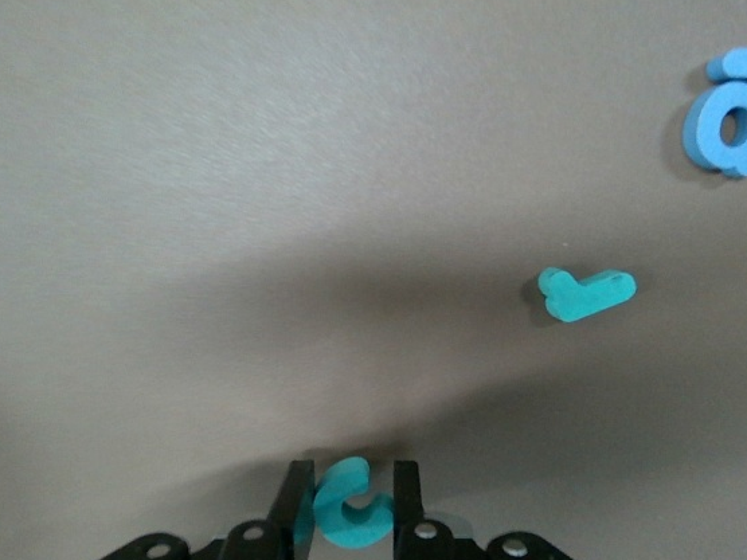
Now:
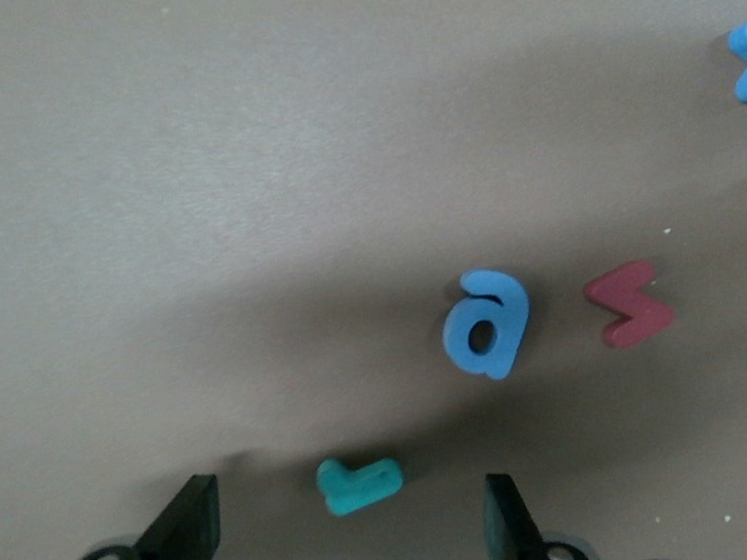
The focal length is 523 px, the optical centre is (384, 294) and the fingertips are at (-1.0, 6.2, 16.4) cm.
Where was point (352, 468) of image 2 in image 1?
[579, 277]
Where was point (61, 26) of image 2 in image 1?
out of view
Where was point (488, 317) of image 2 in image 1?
[744, 103]
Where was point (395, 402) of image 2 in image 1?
[627, 206]
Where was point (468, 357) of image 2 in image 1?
[718, 149]
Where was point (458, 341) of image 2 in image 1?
[709, 131]
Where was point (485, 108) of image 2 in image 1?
out of view
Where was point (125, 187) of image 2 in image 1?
out of view
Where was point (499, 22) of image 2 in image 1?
out of view
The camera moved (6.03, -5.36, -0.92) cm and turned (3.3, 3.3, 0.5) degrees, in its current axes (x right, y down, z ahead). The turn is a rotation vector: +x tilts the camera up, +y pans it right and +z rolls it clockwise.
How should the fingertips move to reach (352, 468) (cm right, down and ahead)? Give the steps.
Same point in image 1: (579, 277)
Lens distortion: small
Corrected for the turn = (579, 277) rotated by (-3.3, -3.3, -0.5) degrees = (545, 306)
Disparity in x = 545 − 352 = 193 px
Pixels from centre = 545 − 384 = 161 px
Depth = (focal length × move right − pixels from centre × move ahead) ÷ disparity = (523 × 6.03 − 161 × (-0.92)) ÷ 193 = (3153.69 − (-148.12)) ÷ 193 = 3301.81 ÷ 193 = 17.1 cm
Right of the camera = (x − centre x) × depth ÷ focal length = (352 − 384) × 17.1 ÷ 523 = -1.0 cm
Down from the camera = (y − centre y) × depth ÷ focal length = (468 − 294) × 17.1 ÷ 523 = 5.7 cm
Offset = (right, down, depth) − fingertips = (-1.0, 5.7, 17.1) − (-1.0, 6.2, 16.4) = (0.0, -0.5, 0.7) cm
Between the fingers? maybe
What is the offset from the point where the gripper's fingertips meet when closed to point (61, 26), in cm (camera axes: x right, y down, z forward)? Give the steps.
Same point in image 1: out of view, so can't triangulate
Depth ≈ 15.1 cm
Right of the camera ≈ -9.5 cm
Down from the camera ≈ -7.9 cm
Offset = (right, down, depth) − fingertips = (-9.5, -7.9, 15.1) − (-1.0, 6.2, 16.4) = (-8.5, -14.1, -1.3) cm
Between the fingers? no
